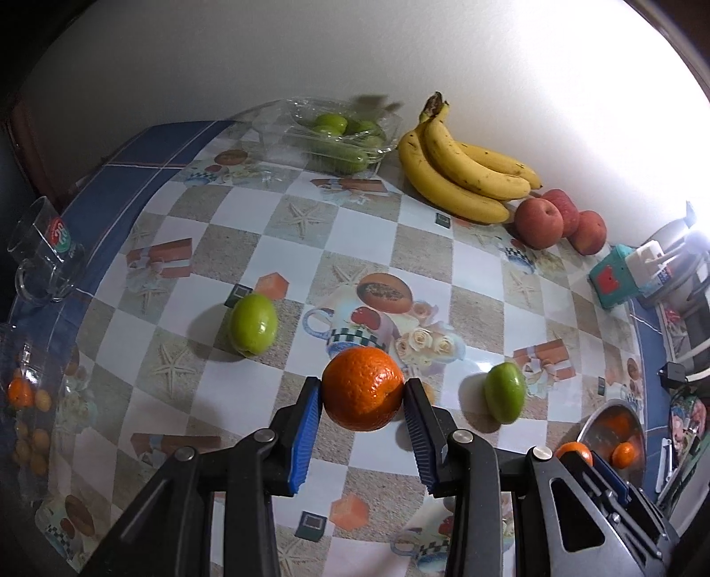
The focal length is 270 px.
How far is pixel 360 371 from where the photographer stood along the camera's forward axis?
109 millimetres

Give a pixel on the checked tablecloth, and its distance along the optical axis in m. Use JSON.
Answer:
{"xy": [284, 248], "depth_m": 0.258}

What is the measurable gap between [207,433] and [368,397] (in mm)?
155

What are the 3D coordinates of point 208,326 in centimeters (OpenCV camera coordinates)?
(-13.3, 1.2, 21.4)

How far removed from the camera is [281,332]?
0.224 meters

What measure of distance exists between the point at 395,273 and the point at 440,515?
0.752ft

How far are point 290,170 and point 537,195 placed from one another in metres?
0.392

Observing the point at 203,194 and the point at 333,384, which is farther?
the point at 203,194

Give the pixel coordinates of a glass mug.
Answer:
(45, 253)

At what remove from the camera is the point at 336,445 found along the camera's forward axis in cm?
19.1

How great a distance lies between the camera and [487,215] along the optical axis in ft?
0.998

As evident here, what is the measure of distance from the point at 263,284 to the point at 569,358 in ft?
1.163

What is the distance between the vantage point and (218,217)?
26.1 centimetres

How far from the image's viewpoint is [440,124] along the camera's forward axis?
27.3 cm

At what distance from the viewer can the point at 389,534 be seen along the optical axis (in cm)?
16.1

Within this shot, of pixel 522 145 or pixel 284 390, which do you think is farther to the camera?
pixel 522 145

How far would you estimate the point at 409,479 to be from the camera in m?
0.186

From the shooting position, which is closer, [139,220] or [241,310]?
[241,310]

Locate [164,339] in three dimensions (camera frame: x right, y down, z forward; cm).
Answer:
(-17.7, 2.5, 20.1)

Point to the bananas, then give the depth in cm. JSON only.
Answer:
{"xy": [461, 173], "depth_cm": 28.2}
